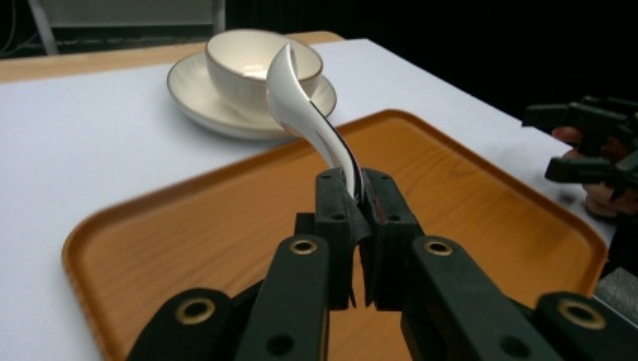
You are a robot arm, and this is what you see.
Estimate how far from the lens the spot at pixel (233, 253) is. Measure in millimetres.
approximately 232 mm
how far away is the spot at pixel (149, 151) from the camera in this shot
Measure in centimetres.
approximately 29.7 cm
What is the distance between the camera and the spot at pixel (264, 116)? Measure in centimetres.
approximately 31.9 cm
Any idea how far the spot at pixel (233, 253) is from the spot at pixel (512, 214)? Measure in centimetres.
approximately 27.2 cm
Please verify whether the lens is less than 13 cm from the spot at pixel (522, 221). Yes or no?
no
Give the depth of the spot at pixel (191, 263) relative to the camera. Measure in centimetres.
approximately 21.9 cm
